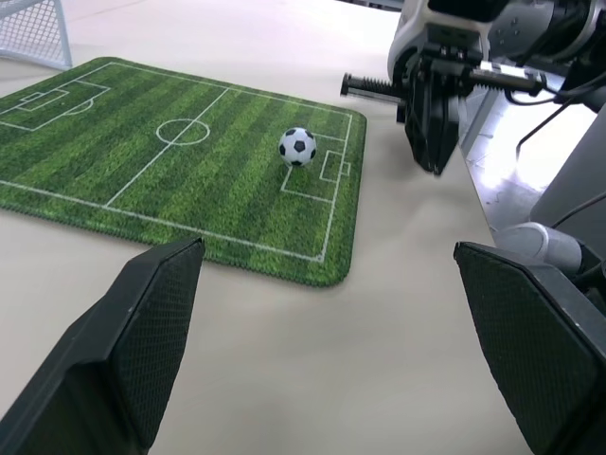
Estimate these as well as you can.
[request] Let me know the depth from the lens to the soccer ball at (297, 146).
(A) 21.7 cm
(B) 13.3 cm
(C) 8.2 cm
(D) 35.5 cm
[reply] A
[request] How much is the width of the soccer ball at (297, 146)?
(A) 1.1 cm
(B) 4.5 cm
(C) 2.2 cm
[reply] C
